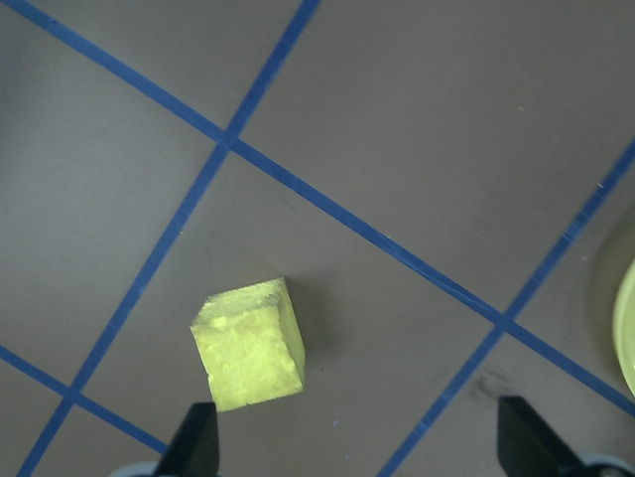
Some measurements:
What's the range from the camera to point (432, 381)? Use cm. Roughly 35.7 centimetres.
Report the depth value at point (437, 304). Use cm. Roughly 34.5 centimetres.
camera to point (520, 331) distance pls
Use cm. Roughly 34.8 centimetres.
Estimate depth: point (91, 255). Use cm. Roughly 34.3 centimetres.
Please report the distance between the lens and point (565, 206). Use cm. Roughly 33.1 centimetres.
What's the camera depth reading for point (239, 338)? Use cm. Roughly 28.3 centimetres.
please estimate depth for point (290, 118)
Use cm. Roughly 32.2 centimetres.
